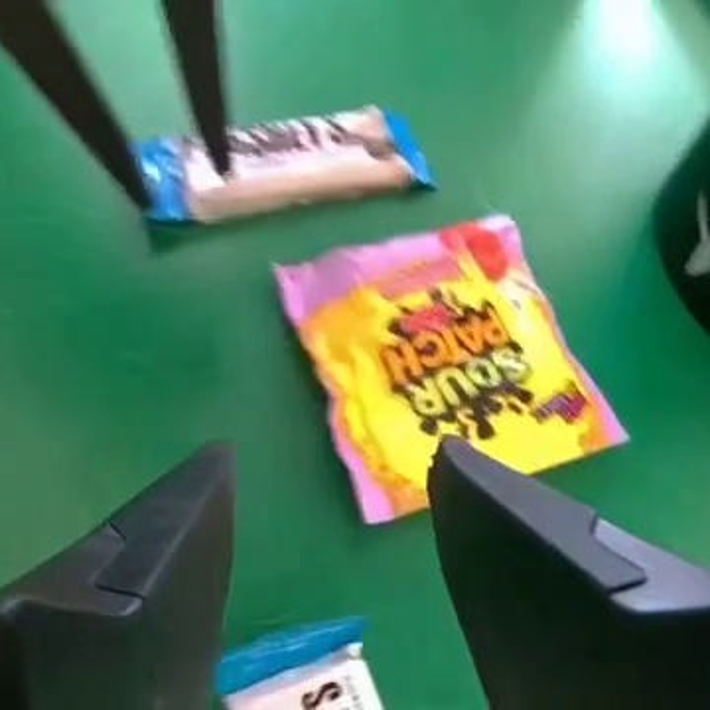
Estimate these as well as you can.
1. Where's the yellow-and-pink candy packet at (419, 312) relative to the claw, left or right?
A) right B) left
A) right
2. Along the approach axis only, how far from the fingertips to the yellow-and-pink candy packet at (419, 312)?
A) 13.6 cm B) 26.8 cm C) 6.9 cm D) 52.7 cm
C) 6.9 cm
